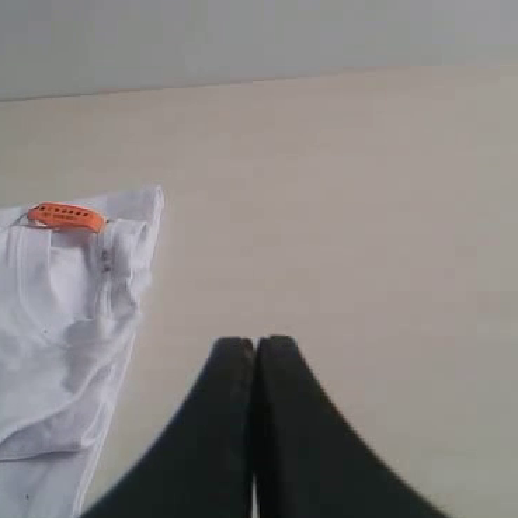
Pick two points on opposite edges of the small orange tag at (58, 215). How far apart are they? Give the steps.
Real span: about 5.2 cm
Edges: (28, 211), (103, 222)
Span in pixels = sqrt((103 - 28)^2 + (222 - 211)^2) = 76 px
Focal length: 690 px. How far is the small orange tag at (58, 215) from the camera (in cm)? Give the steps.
Distance = focal length * real span / span in pixels = 690 * 5.2 / 76 = 47.2 cm
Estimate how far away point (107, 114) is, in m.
0.654
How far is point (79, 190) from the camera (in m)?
0.544
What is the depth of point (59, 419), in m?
0.339
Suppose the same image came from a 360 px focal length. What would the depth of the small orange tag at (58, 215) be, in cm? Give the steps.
Distance = focal length * real span / span in pixels = 360 * 5.2 / 76 = 24.6 cm
